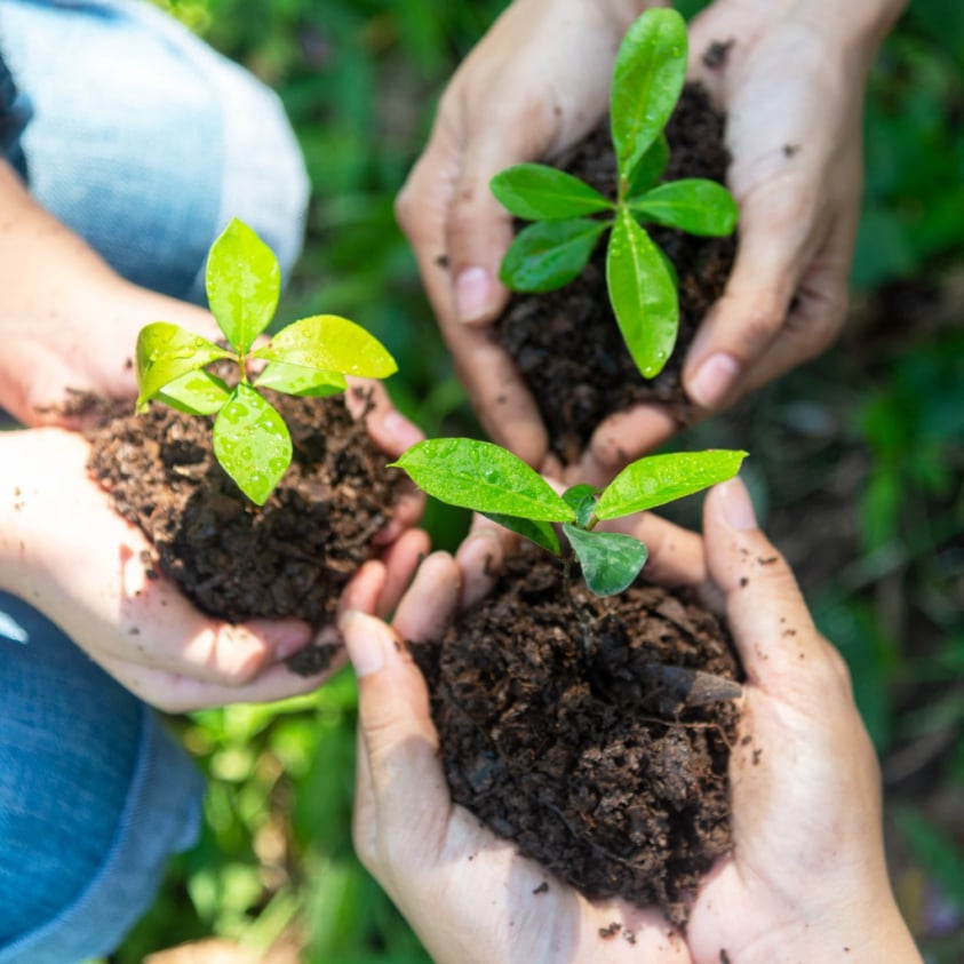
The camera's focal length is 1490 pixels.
Q1. What gripper opening do I need for the sprout with four leaves at column 632, row 201, in inches?
A1. 2.4 in

Q2. I'm curious how long the glossy green leaf at column 482, row 479 is. (Unit: inches)
A2. 1.5 in

Q3. What would a ruler say the sprout with four leaves at column 632, row 201 is, lengthwise, in inches?
A3. 3.5 in

Q4. Tell which is farther away: the sprout with four leaves at column 632, row 201 or the glossy green leaf at column 482, row 479.
A4. the sprout with four leaves

